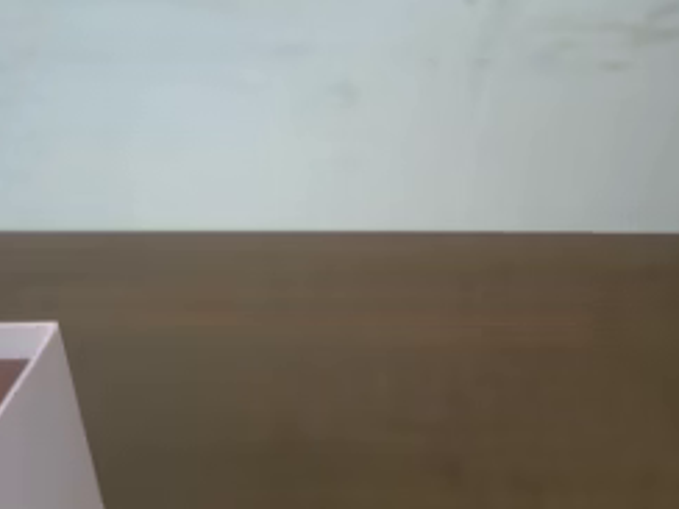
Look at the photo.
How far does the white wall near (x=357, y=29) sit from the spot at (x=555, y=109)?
137 mm
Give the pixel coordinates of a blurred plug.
I can't find the blurred plug in this picture.
